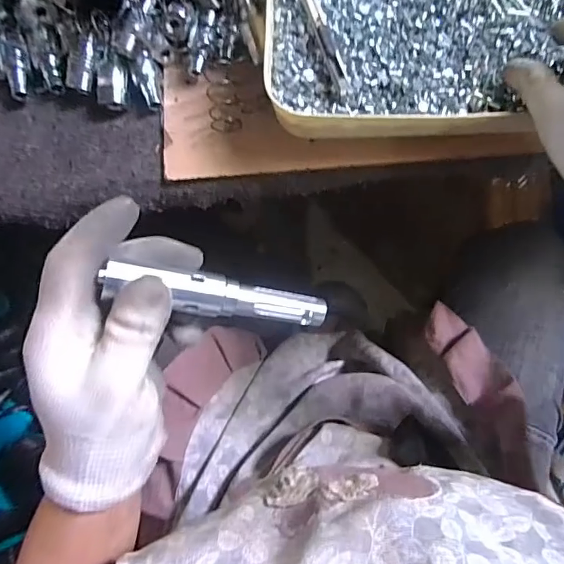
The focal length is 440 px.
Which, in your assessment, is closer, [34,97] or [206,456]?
[34,97]

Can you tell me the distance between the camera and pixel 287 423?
1.504 feet

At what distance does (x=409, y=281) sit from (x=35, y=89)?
641 millimetres

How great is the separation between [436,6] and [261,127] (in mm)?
169

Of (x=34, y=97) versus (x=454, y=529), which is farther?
(x=34, y=97)

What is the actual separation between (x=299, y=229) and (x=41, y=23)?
0.632 metres

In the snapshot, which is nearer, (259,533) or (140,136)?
(259,533)

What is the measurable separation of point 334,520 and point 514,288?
36.6cm

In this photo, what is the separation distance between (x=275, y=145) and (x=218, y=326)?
249mm

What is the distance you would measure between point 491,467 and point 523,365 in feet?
0.370

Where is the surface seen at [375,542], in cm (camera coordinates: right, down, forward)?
(4.8, 13.0, 21.6)

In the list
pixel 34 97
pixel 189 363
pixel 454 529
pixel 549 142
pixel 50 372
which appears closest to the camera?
pixel 454 529

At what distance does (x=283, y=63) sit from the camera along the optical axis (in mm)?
322

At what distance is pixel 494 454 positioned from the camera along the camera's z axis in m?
0.405

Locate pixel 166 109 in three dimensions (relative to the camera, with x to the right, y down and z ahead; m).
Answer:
(-0.088, -0.138, 0.366)

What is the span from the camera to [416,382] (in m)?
0.476

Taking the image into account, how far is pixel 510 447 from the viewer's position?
0.395 m

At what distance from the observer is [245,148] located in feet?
1.144

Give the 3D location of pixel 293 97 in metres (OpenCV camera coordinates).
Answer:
(0.011, -0.133, 0.316)

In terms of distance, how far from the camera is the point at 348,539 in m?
0.216

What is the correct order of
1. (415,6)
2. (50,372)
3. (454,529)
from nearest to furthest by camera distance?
(454,529) → (50,372) → (415,6)

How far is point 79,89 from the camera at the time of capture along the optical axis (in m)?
0.371

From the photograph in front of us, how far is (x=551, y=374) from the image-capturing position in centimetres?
43.7
